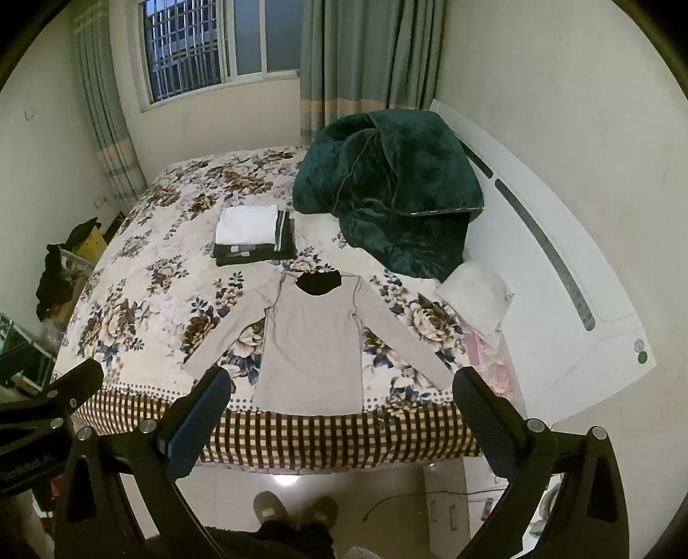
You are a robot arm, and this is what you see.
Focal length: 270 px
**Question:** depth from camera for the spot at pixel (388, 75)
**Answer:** roughly 1.2 m

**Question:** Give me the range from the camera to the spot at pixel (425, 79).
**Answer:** roughly 1.3 m

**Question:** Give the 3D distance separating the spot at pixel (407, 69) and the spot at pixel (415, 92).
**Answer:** roughly 0.2 m

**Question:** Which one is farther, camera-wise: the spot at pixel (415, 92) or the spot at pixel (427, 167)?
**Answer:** the spot at pixel (415, 92)

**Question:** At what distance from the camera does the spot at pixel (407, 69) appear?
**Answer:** roughly 1.2 m

